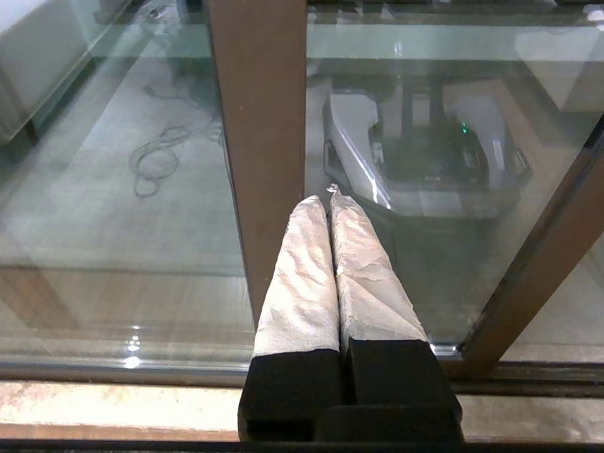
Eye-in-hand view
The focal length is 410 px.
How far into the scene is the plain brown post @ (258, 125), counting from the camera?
Somewhere near 412 millimetres.
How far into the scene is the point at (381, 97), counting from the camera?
Somewhere near 473 millimetres.
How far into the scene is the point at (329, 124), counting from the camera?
Somewhere near 496 millimetres.
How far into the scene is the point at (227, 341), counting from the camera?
Somewhere near 948 millimetres.
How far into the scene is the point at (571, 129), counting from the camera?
Somewhere near 514 millimetres.
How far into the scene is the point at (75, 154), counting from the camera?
Somewhere near 528 millimetres.
